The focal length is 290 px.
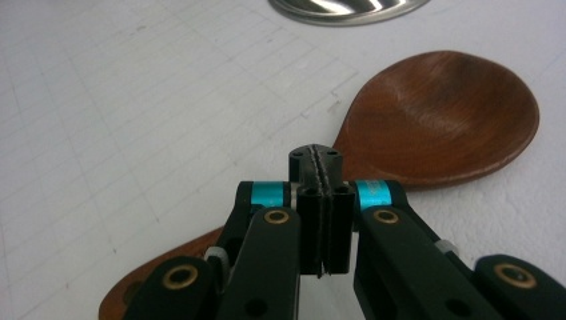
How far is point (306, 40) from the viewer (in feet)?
0.677

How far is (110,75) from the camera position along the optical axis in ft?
0.729

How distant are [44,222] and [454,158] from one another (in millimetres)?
210

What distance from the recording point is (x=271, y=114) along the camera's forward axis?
171mm

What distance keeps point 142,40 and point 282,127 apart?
16.4cm

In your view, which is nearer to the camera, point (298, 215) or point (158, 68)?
point (298, 215)

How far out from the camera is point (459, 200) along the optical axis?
0.411 feet

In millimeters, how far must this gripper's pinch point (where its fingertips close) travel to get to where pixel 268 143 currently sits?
52

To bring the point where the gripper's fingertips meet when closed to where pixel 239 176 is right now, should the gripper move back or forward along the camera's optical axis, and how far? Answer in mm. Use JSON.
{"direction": "forward", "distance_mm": 38}

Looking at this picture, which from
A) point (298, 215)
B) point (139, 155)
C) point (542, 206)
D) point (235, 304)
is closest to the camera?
point (235, 304)

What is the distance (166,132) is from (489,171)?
170 millimetres

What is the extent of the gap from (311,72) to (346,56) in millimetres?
26

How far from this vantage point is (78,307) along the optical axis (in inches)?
4.97

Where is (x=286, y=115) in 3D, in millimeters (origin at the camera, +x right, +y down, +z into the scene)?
(2, -26, 169)

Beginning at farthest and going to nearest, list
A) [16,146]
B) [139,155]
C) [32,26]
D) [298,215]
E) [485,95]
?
[32,26] > [16,146] > [139,155] > [485,95] > [298,215]

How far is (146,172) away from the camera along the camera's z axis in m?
0.163

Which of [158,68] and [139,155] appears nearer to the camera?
[139,155]

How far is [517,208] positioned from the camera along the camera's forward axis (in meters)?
0.119

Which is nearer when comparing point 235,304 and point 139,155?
point 235,304

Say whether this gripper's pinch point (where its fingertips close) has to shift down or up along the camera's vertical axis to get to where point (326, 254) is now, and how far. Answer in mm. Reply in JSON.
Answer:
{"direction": "down", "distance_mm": 18}

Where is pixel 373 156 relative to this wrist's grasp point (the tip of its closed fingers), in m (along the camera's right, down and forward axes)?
(0.034, -0.008, 0.024)

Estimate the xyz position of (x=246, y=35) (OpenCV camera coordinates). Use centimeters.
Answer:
(-2.8, -9.5, 22.2)

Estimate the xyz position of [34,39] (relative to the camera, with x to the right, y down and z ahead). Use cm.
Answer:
(-24.0, -11.6, 27.8)

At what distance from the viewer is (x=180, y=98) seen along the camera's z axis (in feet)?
0.633

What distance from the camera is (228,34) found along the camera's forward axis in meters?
0.228

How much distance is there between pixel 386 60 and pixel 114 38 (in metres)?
0.230

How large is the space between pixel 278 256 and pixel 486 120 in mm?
132
